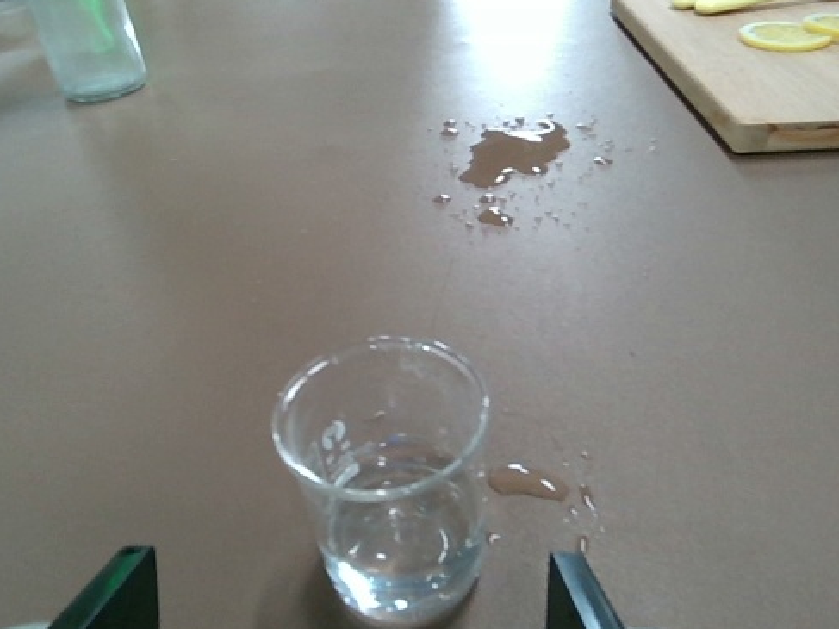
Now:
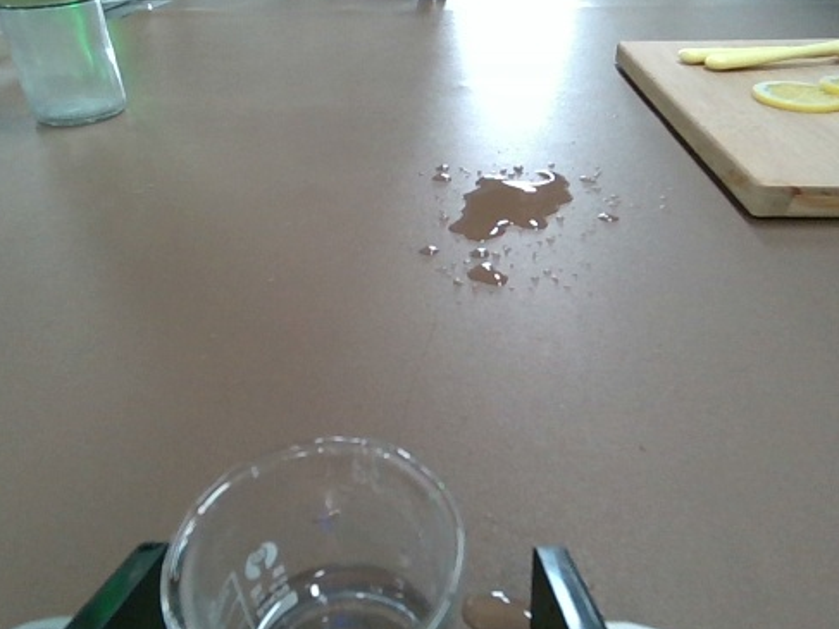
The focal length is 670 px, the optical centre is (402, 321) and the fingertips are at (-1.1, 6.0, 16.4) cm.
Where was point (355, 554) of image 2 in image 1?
[402, 431]
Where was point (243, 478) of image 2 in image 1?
[318, 369]
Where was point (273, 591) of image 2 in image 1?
[341, 462]
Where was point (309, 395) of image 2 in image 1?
[347, 325]
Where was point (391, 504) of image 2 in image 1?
[432, 385]
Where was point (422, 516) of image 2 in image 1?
[457, 391]
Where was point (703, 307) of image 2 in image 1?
[687, 236]
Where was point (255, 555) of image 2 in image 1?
[329, 430]
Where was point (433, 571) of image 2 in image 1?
[465, 433]
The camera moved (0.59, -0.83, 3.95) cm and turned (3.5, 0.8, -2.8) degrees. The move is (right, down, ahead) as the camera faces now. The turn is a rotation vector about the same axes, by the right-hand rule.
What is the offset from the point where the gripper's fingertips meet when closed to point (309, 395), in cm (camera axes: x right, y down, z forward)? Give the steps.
Same point in image 1: (347, 325)
Lens distortion: small
Corrected for the turn = (347, 325) rotated by (-3.5, -0.8, 2.8) degrees = (336, 363)
Shift in y = 363 − 395 = -32 px
Pixels from centre = 363 − 321 = 42 px
Depth = (focal length × move down − pixels from centre × move ahead) ÷ shift = (670 × (-0.83) − 42 × 3.95) ÷ (-32) = (-556.1 − 165.9) ÷ (-32) = -722 ÷ (-32) = 22.6 cm
Right of the camera = (x − centre x) × depth ÷ focal length = (309 − 402) × 22.6 ÷ 670 = -3.1 cm
Down from the camera = (y − centre y) × depth ÷ focal length = (395 − 321) × 22.6 ÷ 670 = 2.5 cm
From the fingertips = (right, down, depth) − fingertips = (-3.1, 2.5, 22.6) − (-1.1, 6.0, 16.4) = (-2.0, -3.5, 6.2) cm
Between the fingers? no
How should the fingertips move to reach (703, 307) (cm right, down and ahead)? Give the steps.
Same point in image 1: (687, 236)
Lens distortion: small
Corrected for the turn = (687, 236) rotated by (-3.5, -0.8, 2.8) degrees = (677, 291)
Shift in x = 677 − 703 = -26 px
Pixels from centre = 677 − 402 = 275 px
Depth = (focal length × move right − pixels from centre × move ahead) ÷ shift = (670 × 0.59 − 275 × 3.95) ÷ (-26) = (395.3 − 1086.25) ÷ (-26) = -690.95 ÷ (-26) = 26.6 cm
Right of the camera = (x − centre x) × depth ÷ focal length = (703 − 402) × 26.6 ÷ 670 = 12.0 cm
Down from the camera = (y − centre y) × depth ÷ focal length = (307 − 321) × 26.6 ÷ 670 = -0.6 cm
From the fingertips = (right, down, depth) − fingertips = (12.0, -0.6, 26.6) − (-1.1, 6.0, 16.4) = (13.1, -6.6, 10.2) cm
Between the fingers? no
